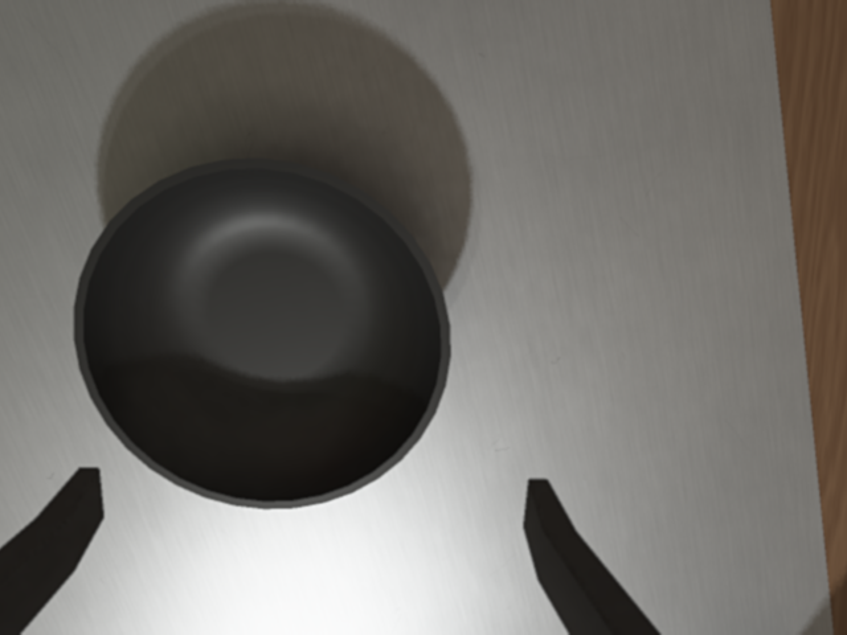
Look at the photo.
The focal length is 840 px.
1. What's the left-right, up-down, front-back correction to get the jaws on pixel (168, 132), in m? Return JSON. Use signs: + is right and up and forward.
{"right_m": -0.054, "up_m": 0.054, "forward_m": 0.128}
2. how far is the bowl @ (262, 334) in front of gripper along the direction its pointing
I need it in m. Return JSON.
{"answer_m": 0.122}
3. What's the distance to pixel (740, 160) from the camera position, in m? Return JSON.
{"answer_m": 0.267}
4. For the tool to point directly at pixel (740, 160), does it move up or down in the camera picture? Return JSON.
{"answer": "up"}
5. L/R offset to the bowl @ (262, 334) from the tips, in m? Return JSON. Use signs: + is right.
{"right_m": -0.027}
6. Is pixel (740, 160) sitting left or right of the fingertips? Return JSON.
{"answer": "right"}
